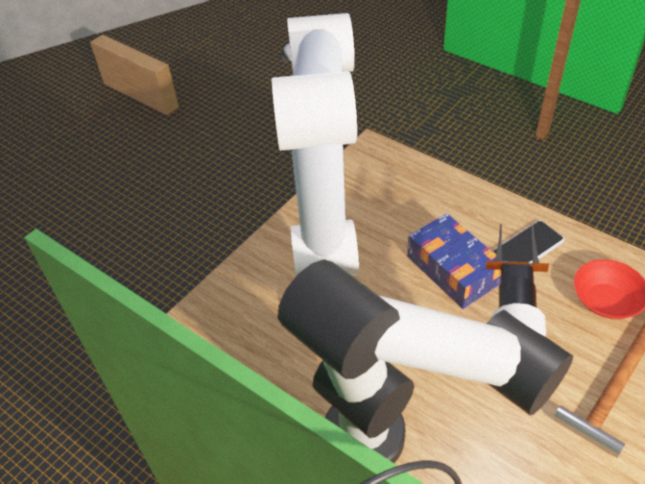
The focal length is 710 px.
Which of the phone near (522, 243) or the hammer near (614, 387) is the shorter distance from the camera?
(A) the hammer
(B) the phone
A
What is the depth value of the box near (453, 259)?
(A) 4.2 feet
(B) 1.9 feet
A
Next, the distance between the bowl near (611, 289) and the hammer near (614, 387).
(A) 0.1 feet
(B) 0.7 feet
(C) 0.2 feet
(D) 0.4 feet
B
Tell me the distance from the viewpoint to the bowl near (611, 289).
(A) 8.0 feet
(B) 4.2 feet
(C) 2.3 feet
B
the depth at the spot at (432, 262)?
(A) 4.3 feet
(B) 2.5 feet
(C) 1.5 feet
A
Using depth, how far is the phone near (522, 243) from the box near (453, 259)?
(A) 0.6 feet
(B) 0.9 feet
A
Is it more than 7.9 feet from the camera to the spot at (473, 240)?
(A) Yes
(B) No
B
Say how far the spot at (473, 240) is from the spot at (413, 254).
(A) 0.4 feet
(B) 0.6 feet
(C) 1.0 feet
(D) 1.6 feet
A
